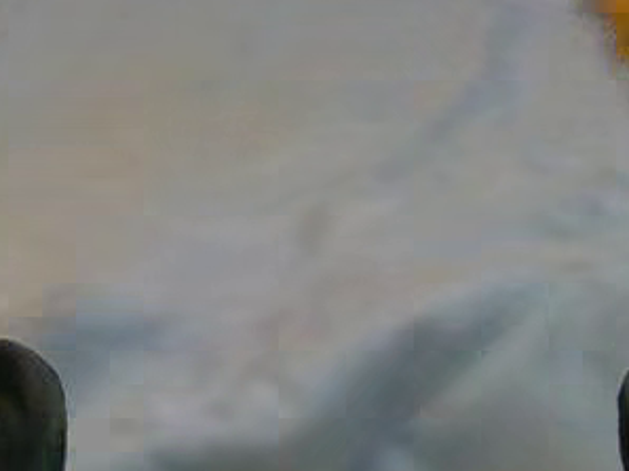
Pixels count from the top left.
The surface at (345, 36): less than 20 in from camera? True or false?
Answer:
false
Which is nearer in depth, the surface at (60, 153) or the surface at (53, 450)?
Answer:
the surface at (53, 450)
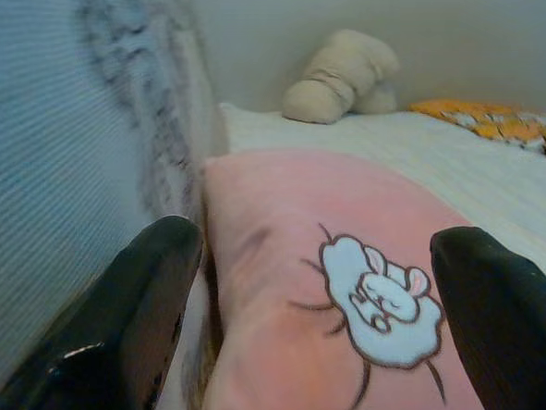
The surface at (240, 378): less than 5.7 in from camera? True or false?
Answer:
false
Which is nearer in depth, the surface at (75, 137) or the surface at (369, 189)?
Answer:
the surface at (75, 137)
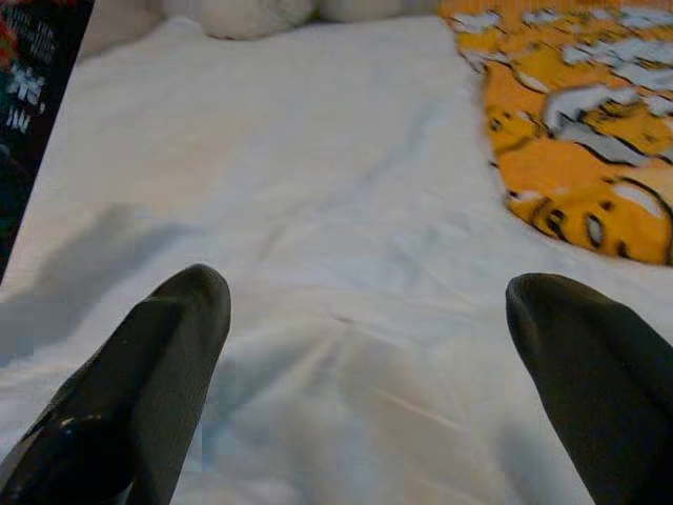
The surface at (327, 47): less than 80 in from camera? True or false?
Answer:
true
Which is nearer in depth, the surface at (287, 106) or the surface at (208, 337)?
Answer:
the surface at (208, 337)
